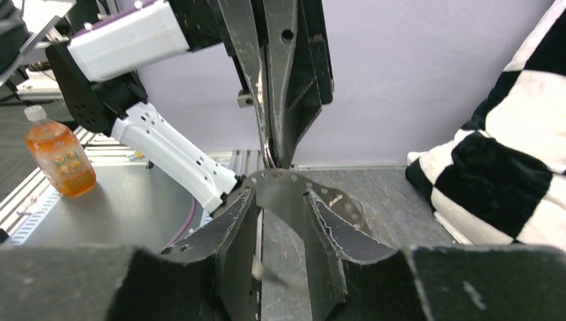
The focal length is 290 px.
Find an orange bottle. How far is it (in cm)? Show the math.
Location: (52, 142)
Edge pixels: (31, 106), (81, 193)
Span in pixels = sqrt((81 - 31)^2 + (193 - 106)^2) = 100 px
Actual span ≈ 20.2 cm
Depth = focal length * actual span / span in pixels = 290 * 20.2 / 100 = 58.6 cm
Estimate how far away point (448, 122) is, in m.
0.756
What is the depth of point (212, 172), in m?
0.454
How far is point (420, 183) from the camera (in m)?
0.631
